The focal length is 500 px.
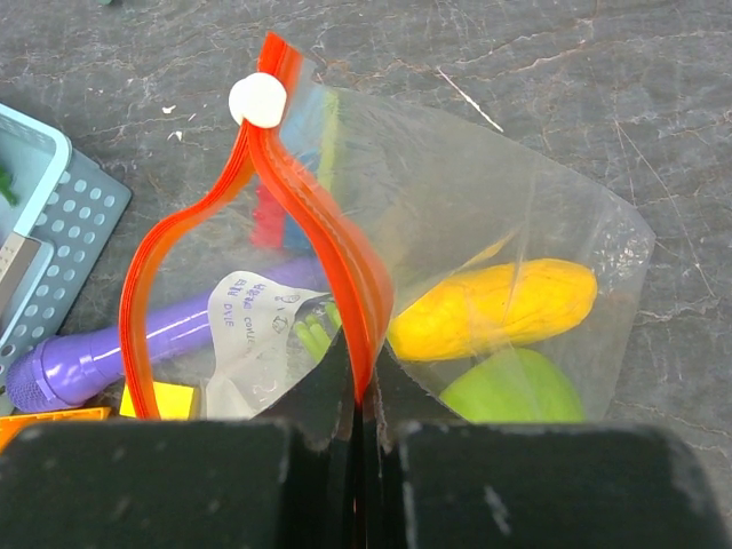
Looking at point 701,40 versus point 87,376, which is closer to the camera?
point 87,376

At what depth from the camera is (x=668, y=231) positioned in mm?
310

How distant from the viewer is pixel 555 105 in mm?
338

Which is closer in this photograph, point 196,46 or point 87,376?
point 87,376

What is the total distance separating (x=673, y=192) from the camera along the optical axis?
31.5 centimetres

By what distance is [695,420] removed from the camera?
287mm

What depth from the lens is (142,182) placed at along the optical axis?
0.38 m

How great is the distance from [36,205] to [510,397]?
29.2cm

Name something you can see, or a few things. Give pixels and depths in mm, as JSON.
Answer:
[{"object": "green apple", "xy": [512, 391], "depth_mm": 267}, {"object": "white slider", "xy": [257, 101], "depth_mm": 126}, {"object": "zip-top bag", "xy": [524, 229], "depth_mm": 322}]

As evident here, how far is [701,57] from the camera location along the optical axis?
330mm

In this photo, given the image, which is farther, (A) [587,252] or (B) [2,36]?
(B) [2,36]

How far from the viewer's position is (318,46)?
0.38 metres

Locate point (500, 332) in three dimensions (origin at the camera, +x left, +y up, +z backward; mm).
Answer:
(-77, -33, -282)

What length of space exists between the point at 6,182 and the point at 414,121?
12.69 inches

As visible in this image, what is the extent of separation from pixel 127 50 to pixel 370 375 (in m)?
0.41

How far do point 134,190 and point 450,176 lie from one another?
23.7 centimetres

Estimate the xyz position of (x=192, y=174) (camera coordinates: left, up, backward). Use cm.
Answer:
(13.0, 7.5, -37.1)

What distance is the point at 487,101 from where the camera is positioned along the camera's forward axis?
1.136ft
